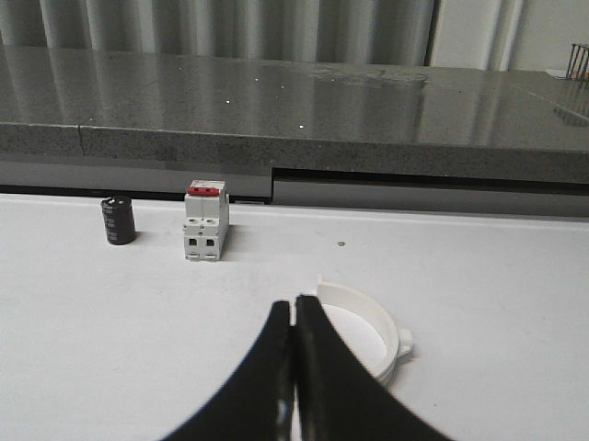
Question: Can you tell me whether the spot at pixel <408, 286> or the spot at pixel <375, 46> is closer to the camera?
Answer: The spot at pixel <408, 286>.

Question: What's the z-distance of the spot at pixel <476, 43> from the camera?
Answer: Around 1026 mm.

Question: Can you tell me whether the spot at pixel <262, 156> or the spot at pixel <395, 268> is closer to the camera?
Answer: The spot at pixel <395, 268>.

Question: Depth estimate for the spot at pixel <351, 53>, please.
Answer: Around 1060 mm.

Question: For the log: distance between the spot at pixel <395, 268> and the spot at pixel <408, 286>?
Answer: Around 31 mm.

